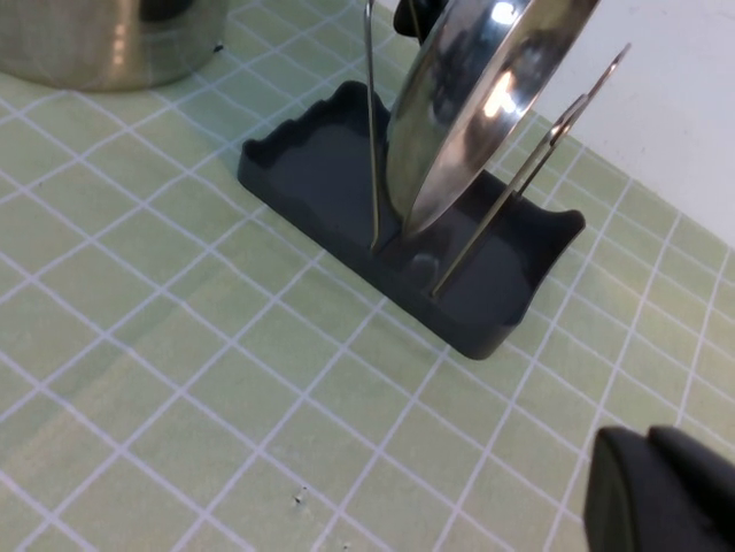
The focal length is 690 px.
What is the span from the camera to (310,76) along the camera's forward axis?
1.774 feet

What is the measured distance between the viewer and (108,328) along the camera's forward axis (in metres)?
0.354

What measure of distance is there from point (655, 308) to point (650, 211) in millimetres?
114

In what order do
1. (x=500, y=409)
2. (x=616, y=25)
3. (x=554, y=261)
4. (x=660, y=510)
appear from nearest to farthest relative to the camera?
(x=660, y=510), (x=500, y=409), (x=554, y=261), (x=616, y=25)

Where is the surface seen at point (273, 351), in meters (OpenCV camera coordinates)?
(-0.050, 0.033, 0.379)

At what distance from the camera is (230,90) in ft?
1.631

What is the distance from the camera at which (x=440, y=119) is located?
0.334 m

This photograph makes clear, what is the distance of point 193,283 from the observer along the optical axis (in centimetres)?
38.8

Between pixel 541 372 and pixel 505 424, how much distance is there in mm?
53

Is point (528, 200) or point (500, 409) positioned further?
point (528, 200)

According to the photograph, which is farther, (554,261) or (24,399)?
(554,261)

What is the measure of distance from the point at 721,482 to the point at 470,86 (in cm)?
26.3

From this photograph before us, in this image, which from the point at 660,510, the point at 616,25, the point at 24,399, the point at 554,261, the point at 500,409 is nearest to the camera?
the point at 660,510

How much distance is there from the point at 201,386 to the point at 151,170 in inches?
5.88

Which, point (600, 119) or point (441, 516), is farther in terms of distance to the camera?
point (600, 119)

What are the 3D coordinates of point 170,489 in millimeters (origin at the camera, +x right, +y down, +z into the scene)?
(-88, 90, 318)

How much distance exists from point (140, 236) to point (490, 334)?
0.208 metres

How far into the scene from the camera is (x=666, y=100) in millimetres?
567

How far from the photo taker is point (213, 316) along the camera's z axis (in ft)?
1.244

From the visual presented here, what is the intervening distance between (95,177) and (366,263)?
0.166m

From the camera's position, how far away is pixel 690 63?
54.2 cm

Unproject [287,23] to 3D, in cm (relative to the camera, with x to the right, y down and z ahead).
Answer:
(-6.4, -21.9, 57.4)

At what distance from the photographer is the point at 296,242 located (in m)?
0.432
